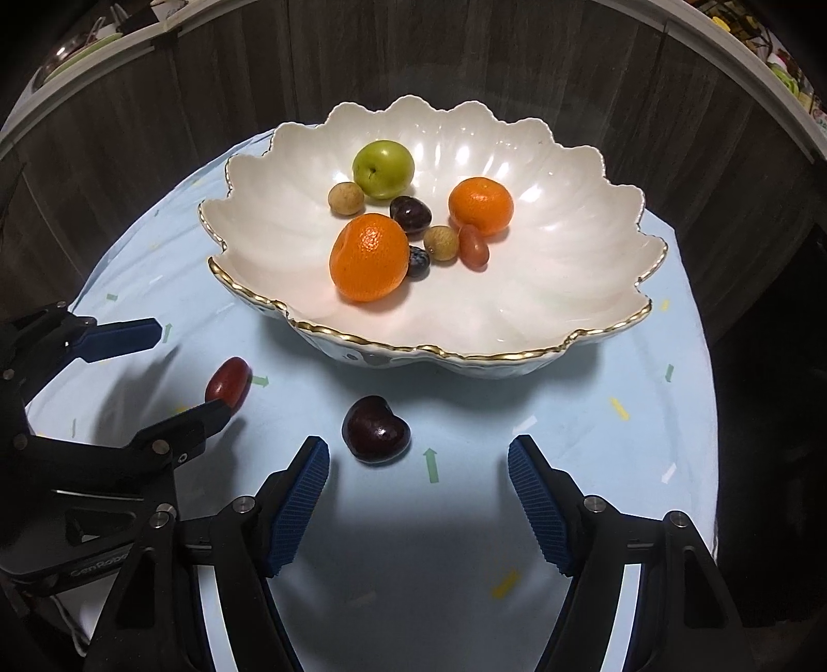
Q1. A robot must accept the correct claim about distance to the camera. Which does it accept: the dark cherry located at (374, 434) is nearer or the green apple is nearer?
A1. the dark cherry is nearer

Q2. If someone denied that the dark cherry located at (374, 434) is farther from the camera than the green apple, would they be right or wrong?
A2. right

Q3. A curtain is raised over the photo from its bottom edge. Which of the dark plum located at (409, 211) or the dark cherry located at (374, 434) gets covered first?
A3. the dark cherry

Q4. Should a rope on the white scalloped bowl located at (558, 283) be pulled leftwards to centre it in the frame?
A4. yes

